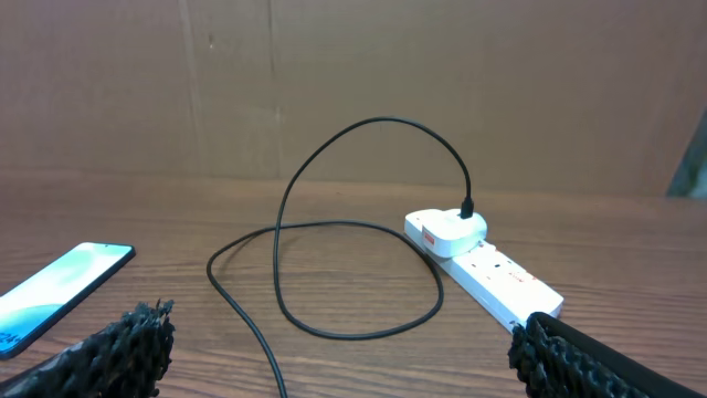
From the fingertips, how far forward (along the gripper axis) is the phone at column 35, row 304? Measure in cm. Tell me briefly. 19.5 cm from the fingertips.
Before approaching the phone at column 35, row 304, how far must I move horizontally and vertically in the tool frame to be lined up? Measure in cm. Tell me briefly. Move the gripper 30.5 cm left and 16.5 cm down.
